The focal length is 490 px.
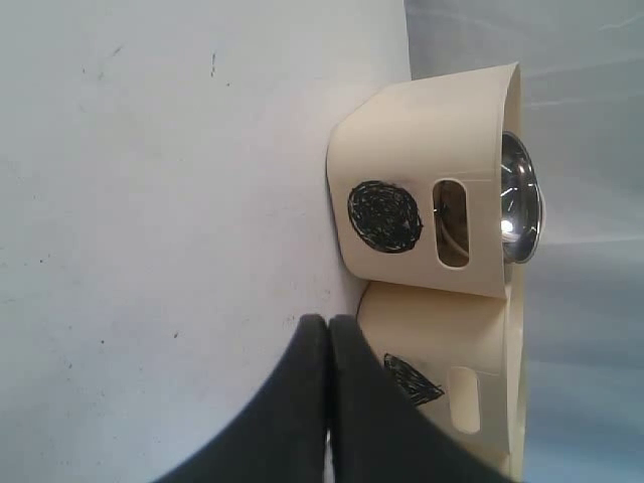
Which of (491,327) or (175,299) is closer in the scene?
(175,299)

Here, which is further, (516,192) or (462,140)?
(516,192)

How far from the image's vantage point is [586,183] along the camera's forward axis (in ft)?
2.336

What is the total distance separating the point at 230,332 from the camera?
0.982 ft

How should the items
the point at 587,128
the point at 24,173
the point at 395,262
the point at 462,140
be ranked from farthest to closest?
1. the point at 587,128
2. the point at 395,262
3. the point at 462,140
4. the point at 24,173

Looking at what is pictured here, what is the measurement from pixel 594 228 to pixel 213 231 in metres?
0.643

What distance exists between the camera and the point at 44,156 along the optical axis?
0.621 ft

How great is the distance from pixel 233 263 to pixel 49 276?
121 millimetres

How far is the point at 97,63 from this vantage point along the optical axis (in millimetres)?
211

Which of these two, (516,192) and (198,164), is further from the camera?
(516,192)

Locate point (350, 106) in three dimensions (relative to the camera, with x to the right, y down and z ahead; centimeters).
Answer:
(2.8, -10.8, 47.4)

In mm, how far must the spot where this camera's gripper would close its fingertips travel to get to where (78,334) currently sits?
132

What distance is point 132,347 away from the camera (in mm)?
230

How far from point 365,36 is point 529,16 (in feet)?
0.938

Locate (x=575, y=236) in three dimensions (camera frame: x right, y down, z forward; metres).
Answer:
(0.380, 0.026, 0.748)

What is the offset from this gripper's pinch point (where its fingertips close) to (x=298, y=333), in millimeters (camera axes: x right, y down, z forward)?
(-6, -8, -15)

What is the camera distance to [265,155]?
334mm

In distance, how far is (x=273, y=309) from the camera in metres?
0.345

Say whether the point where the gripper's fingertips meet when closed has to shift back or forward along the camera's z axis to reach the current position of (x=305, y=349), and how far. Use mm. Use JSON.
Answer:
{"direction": "back", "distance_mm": 23}

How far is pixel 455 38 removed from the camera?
28.09 inches

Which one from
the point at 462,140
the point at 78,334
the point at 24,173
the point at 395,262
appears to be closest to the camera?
the point at 24,173

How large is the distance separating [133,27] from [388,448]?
0.222 metres

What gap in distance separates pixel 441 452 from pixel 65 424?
184 mm

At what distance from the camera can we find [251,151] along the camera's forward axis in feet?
1.040

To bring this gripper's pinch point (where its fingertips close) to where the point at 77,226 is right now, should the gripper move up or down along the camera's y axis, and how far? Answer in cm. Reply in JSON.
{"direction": "up", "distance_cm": 2.9}

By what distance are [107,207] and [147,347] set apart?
0.071 meters

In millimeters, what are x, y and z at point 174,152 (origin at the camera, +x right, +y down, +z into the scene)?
(-75, -34, 254)
